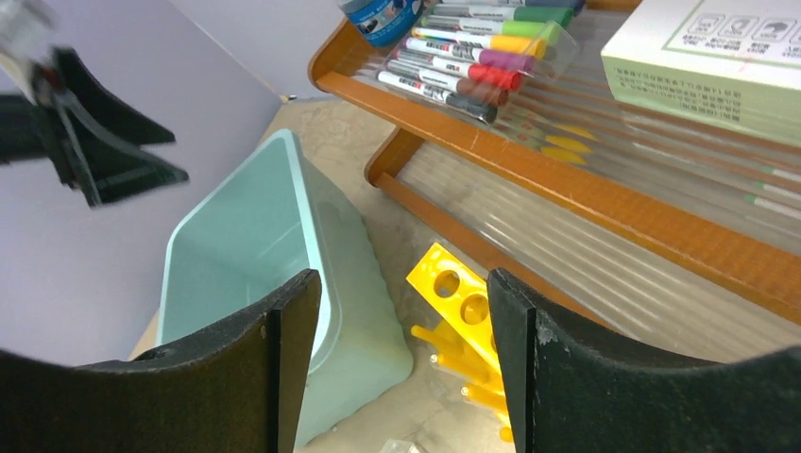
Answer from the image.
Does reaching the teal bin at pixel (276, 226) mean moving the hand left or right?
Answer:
left
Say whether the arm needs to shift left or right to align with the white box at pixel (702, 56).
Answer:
right
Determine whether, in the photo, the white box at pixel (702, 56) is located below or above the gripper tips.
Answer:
above
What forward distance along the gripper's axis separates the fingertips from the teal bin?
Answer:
approx. 254 millimeters
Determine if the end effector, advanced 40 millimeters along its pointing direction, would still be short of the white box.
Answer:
yes
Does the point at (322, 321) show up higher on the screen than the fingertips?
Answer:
no
